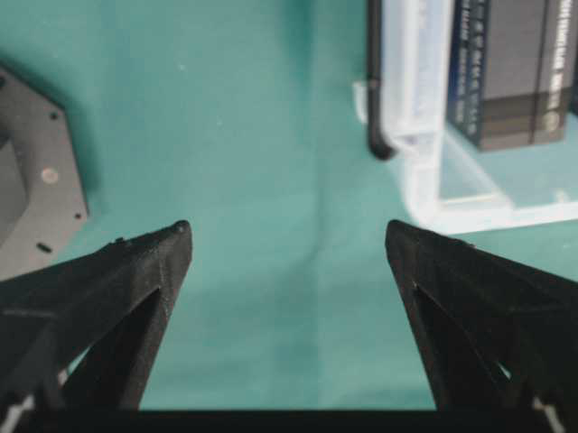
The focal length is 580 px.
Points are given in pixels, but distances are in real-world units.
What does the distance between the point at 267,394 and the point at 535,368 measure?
50.5 centimetres

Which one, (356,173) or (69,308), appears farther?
(356,173)

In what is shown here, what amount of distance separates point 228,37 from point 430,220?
0.192 m

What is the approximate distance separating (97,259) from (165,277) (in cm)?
2.7

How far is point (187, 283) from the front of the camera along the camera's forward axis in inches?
19.36

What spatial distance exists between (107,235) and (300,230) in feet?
0.513

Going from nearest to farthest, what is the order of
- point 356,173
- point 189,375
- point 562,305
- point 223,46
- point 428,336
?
point 562,305 < point 428,336 < point 223,46 < point 356,173 < point 189,375

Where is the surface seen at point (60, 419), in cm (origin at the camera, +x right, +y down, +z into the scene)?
(-3.6, 3.4, 9.4)

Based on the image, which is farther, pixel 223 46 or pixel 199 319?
pixel 199 319

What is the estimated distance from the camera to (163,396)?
1.813ft

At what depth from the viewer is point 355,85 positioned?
41.9 centimetres

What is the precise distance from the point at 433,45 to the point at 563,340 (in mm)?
197

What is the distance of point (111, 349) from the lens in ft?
0.437

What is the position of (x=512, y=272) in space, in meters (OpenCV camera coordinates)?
(0.045, 0.012, 0.111)

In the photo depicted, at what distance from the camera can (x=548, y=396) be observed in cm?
8.6

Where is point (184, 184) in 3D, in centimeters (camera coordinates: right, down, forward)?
(-7.4, -2.1, 44.5)

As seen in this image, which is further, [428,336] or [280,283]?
[280,283]

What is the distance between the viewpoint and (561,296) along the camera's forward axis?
98 mm

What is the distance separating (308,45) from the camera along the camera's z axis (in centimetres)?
40.2

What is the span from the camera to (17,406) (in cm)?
8.7

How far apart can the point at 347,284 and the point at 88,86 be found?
269 mm

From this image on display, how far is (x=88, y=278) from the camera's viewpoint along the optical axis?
4.48 inches

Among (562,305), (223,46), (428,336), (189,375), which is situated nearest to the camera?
(562,305)
